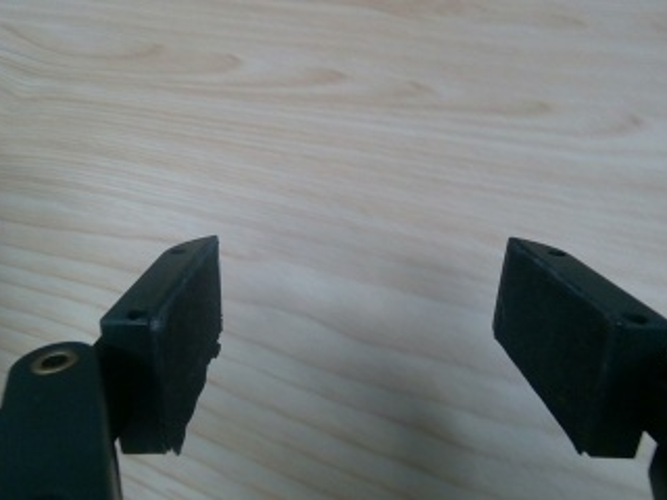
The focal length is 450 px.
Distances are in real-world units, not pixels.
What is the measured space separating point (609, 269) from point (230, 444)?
0.13 m

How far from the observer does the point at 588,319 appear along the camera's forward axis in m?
0.07

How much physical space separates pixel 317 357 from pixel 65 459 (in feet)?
0.30

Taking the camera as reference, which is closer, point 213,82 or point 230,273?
point 230,273

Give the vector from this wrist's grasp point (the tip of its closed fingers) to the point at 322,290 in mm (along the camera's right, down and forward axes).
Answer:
(-8, 7, 34)

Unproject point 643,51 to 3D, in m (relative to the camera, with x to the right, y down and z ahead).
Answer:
(0.132, -0.085, 0.198)

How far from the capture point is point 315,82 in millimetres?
197

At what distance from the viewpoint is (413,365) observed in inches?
5.26

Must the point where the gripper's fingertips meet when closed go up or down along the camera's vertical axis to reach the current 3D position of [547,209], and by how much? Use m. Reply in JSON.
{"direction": "up", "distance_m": 0.020}

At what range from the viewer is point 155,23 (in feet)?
0.74

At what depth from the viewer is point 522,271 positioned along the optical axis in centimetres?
9.4

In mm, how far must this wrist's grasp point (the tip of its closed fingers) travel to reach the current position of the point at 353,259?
40

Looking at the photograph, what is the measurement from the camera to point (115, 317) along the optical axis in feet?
0.22

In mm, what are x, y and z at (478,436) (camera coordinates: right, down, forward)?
(39, 50, 124)

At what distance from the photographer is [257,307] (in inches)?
5.69

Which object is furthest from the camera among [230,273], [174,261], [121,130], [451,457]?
[121,130]

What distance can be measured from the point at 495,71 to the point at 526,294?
13.7 cm

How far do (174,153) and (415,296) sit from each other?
0.11 metres

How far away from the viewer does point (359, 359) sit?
135 mm

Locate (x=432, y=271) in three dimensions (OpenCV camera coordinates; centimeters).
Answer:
(3.2, 0.7, 14.9)

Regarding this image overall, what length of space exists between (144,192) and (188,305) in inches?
4.15

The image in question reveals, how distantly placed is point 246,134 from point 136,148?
1.80 inches

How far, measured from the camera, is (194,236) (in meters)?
0.16

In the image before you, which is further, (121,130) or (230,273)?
(121,130)

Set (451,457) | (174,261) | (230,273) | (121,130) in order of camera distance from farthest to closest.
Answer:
1. (121,130)
2. (230,273)
3. (451,457)
4. (174,261)

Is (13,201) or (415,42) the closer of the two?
(13,201)

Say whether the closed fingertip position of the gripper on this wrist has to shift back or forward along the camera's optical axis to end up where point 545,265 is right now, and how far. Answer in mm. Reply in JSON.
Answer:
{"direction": "back", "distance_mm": 26}
